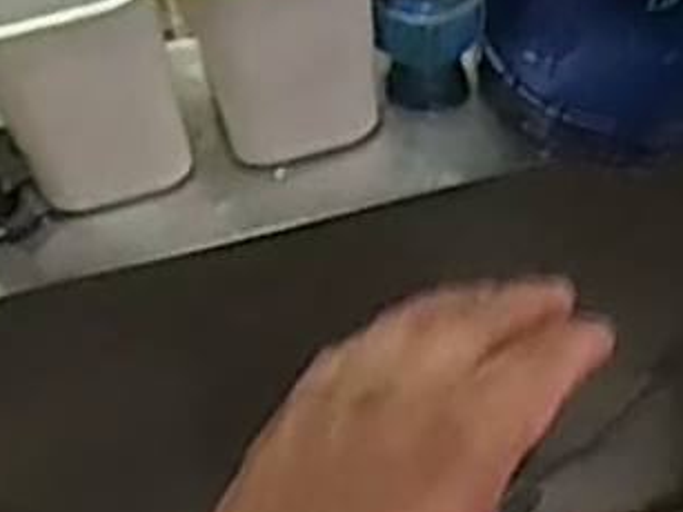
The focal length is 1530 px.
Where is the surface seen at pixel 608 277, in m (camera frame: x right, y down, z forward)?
(0.168, 0.013, 0.960)

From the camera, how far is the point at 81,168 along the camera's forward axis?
562 millimetres

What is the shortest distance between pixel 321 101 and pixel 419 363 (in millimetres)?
160

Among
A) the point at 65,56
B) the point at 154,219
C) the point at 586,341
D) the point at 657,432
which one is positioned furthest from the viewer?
the point at 657,432

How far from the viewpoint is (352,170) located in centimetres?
58.9

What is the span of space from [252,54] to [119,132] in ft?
0.18

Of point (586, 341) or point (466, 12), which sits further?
point (466, 12)

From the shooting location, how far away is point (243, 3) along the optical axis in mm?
521

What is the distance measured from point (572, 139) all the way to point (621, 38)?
0.190 feet

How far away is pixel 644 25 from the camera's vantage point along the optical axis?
606 mm

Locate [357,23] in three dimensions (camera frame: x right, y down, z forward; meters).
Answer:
(0.006, -0.082, 0.537)

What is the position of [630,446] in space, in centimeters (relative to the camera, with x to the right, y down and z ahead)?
(18.4, 12.1, 97.7)

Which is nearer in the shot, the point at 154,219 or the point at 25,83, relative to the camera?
the point at 25,83

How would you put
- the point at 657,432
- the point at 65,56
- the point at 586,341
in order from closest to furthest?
the point at 586,341 → the point at 65,56 → the point at 657,432

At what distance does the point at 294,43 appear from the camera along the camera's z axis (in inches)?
21.26

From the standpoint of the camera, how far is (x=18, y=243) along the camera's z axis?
1.924 feet

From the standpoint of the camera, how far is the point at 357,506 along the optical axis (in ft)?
1.32

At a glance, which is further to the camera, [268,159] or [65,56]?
[268,159]

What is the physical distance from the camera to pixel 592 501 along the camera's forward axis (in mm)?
968

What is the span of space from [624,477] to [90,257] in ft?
1.65

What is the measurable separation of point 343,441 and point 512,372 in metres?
0.05

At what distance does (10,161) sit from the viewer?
0.55 meters
